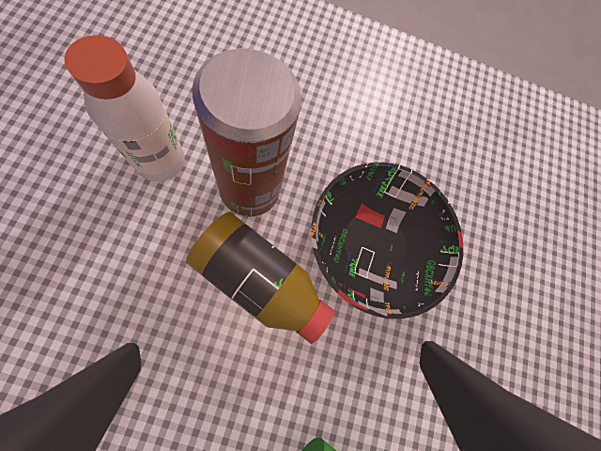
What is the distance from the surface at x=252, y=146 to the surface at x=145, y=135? 10 centimeters
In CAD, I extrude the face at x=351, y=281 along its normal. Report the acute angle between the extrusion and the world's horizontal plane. 51 degrees
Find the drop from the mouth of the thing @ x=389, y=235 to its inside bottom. 3 centimeters
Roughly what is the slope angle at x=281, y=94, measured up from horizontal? 0 degrees
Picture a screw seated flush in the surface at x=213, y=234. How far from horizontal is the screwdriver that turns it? 87 degrees
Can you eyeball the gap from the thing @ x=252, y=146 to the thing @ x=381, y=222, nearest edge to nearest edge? 3 centimeters
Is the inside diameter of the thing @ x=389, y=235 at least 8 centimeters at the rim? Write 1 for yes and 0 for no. 1
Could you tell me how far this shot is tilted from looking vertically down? 17 degrees
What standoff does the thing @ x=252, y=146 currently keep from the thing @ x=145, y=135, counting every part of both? 4 centimeters
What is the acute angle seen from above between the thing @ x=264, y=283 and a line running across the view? 37 degrees
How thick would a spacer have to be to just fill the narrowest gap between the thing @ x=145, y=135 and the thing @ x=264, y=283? 7 centimeters
